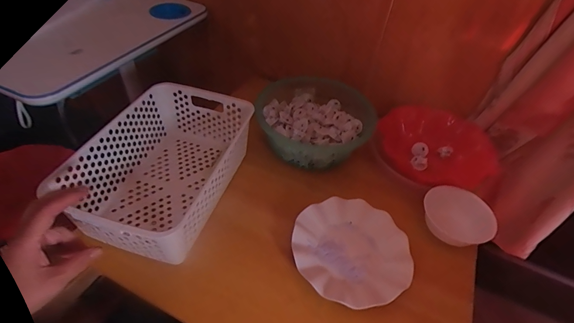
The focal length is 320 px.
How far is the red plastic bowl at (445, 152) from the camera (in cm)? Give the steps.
Edges: (378, 135), (498, 162)
True span ≈ 26.1 cm
Span in pixels = √((498 - 378)² + (162 - 135)²) = 123 px
Distance = focal length × true span / span in pixels = 320 × 26.1 / 123 = 67.9 cm
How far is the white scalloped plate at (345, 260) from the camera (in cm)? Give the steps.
Edges: (292, 253), (411, 253)
True span ≈ 18.9 cm
Span in pixels = 411 - 292 = 119 px
Distance = focal length × true span / span in pixels = 320 × 18.9 / 119 = 50.8 cm
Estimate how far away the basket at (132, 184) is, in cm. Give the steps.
Edges: (194, 87), (103, 243)
True span ≈ 30.7 cm
Span in pixels = √((194 - 103)² + (243 - 87)²) = 181 px
Distance = focal length × true span / span in pixels = 320 × 30.7 / 181 = 54.3 cm
